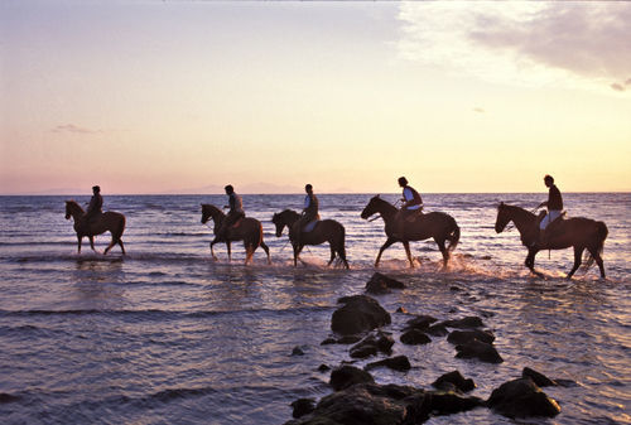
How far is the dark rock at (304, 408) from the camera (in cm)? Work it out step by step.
Edge pixels: (290, 405), (314, 405)
Physical size ≈ 26.1 cm
Apparent size = 314 - 290 = 24 px
Focal length ≈ 460 px
Distance from the camera = focal length · physical size / apparent size = 460 · 26.1 / 24 = 500.2 cm
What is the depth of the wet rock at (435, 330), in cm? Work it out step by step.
Edge pixels: (426, 332), (447, 329)
Physical size ≈ 35.6 cm
Apparent size = √((447 - 426)² + (332 - 329)²) = 21 px
Distance from the camera = focal length · physical size / apparent size = 460 · 35.6 / 21 = 779.8 cm
